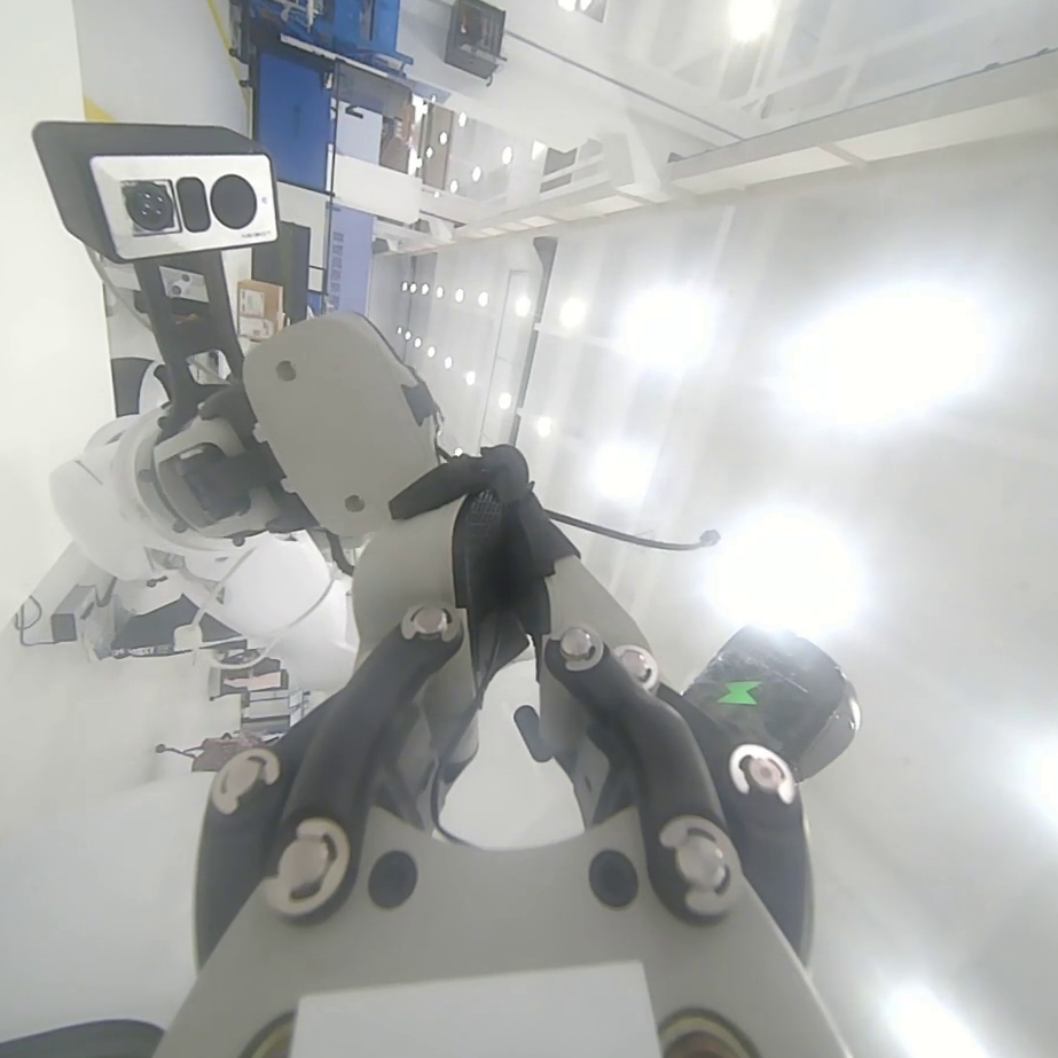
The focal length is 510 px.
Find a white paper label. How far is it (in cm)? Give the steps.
Position in the image: (562, 1045)
Edge pixels: (291, 1043), (657, 1043)
Size in the image = 657 − 291 = 366 px
True size ≈ 3.5 cm
Depth = focal length × true size ÷ size in the image = 510 × 3.5 ÷ 366 = 4.9 cm
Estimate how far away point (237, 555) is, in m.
0.313
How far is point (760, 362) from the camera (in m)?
4.584
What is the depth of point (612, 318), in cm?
576.7
